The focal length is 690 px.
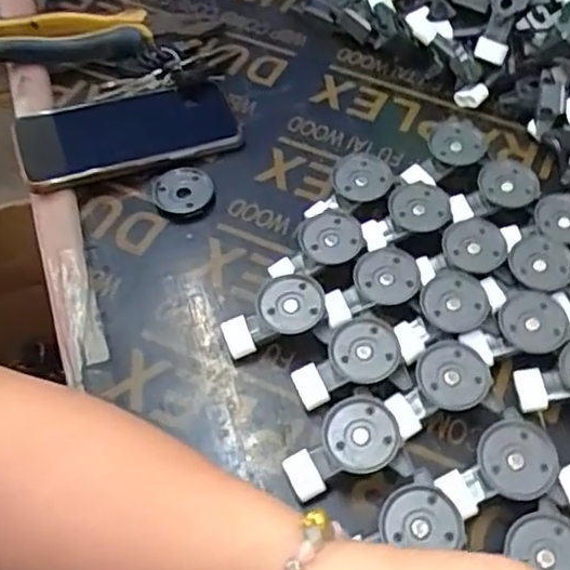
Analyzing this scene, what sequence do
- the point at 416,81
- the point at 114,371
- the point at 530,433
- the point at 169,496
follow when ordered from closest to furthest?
the point at 169,496, the point at 530,433, the point at 114,371, the point at 416,81

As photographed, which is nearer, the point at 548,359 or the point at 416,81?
the point at 548,359

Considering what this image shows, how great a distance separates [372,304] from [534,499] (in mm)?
151

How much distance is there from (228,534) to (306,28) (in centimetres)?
46.3

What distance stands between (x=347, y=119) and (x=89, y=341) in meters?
0.27

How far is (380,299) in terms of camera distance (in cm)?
44.7

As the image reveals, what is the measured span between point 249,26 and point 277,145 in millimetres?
144

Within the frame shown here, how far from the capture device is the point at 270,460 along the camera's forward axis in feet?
1.34

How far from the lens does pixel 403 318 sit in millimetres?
446

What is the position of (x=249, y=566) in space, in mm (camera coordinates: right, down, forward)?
(-14, 116, 294)

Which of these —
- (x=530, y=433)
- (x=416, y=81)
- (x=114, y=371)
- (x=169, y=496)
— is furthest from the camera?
(x=416, y=81)

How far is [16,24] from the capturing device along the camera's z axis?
58.0 cm

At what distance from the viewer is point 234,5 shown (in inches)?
25.27

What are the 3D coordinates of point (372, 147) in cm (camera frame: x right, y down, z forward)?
(6.9, -10.9, 54.1)

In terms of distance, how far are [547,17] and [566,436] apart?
13.21 inches

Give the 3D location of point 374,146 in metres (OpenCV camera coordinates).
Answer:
(0.071, -0.110, 0.541)

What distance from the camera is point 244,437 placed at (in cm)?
42.2

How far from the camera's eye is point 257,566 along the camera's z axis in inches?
11.48

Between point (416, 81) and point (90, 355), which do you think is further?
point (416, 81)

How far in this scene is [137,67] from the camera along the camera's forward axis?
58.1 centimetres

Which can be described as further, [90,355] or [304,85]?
[304,85]

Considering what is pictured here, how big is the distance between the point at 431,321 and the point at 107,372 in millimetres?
206

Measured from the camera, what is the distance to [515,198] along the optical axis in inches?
19.35
